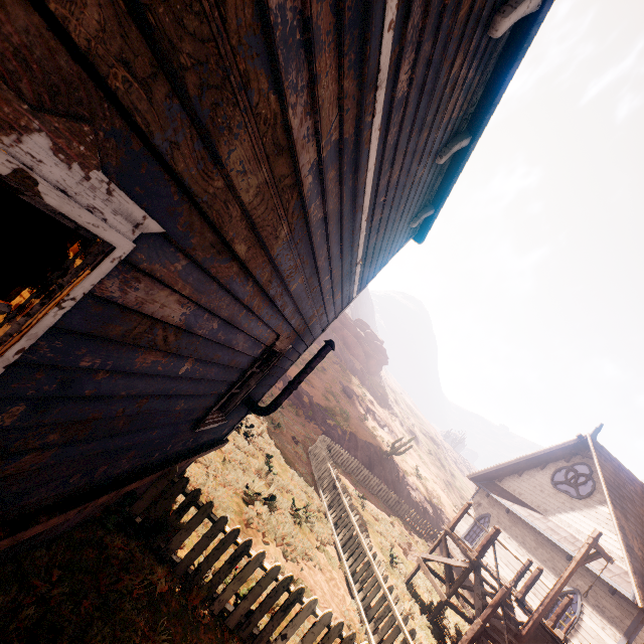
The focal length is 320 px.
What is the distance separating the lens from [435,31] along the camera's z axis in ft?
7.29

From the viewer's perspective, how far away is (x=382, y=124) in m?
2.54

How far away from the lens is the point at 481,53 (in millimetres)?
3119

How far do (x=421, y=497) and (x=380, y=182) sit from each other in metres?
28.1

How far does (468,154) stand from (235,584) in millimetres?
6900

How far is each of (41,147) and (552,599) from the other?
14.1 metres

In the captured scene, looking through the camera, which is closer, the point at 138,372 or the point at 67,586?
the point at 138,372

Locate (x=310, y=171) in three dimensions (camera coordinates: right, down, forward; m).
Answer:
(-0.08, -1.03, 2.21)

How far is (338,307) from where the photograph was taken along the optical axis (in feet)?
21.0

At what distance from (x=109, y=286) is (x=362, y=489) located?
67.6 feet

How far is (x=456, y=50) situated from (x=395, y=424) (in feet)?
145

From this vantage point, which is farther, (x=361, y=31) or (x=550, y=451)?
(x=550, y=451)

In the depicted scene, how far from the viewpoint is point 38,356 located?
150 cm

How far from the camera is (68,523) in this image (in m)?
3.57

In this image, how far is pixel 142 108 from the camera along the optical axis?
1107 mm

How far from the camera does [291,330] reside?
4.80m

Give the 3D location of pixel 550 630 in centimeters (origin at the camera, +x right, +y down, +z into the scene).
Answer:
(698, 940, 981)

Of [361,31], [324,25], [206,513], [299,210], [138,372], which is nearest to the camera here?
[324,25]

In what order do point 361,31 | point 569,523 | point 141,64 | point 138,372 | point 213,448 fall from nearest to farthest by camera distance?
1. point 141,64
2. point 361,31
3. point 138,372
4. point 213,448
5. point 569,523

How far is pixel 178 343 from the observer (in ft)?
8.00

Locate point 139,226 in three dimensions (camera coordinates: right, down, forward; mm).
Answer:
(-796, -415, 1404)

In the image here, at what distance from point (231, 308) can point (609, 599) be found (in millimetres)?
17690

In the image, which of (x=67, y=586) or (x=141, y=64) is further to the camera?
(x=67, y=586)
